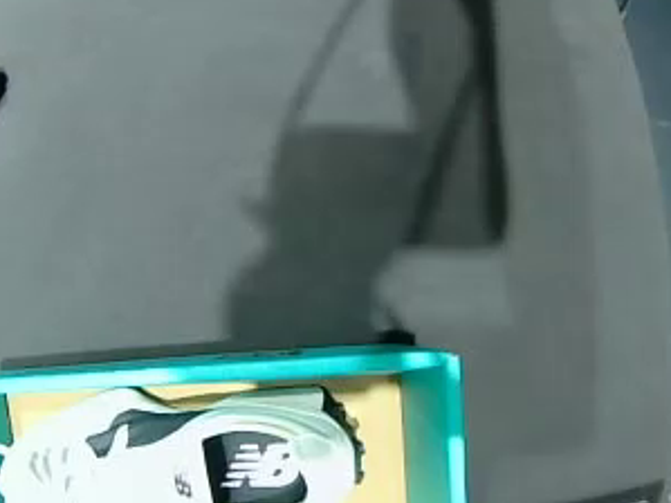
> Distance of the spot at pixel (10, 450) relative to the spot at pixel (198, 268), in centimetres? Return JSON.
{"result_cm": 21.6}
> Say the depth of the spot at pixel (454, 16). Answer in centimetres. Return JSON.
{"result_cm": 42.6}
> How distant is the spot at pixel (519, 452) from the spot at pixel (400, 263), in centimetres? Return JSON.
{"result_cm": 19.2}
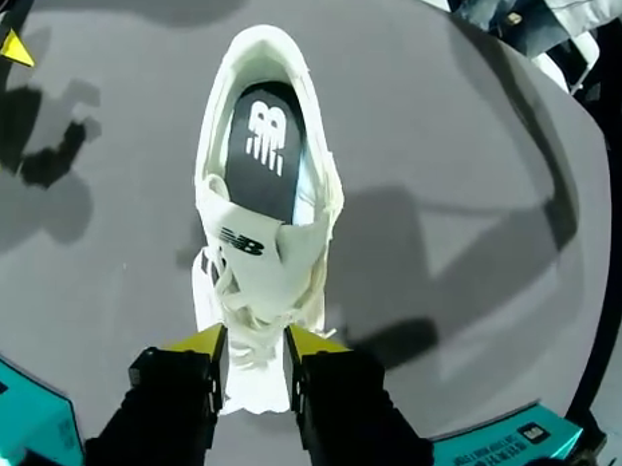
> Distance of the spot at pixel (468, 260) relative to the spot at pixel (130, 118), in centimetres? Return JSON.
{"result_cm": 39.9}
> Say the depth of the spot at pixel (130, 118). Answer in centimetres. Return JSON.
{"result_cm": 22.9}
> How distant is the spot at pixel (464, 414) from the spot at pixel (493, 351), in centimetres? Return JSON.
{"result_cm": 9.8}
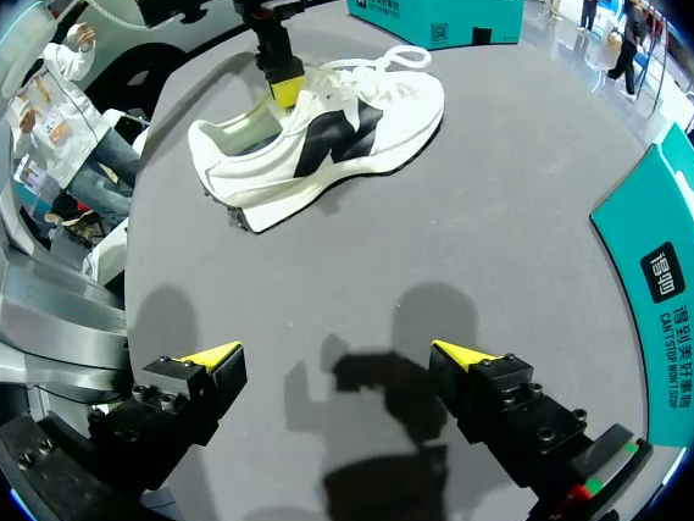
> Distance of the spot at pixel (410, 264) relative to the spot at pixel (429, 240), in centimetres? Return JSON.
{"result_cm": 3.0}
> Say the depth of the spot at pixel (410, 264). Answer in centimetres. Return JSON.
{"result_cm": 23.0}
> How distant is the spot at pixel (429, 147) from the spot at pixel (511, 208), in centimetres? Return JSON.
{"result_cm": 11.6}
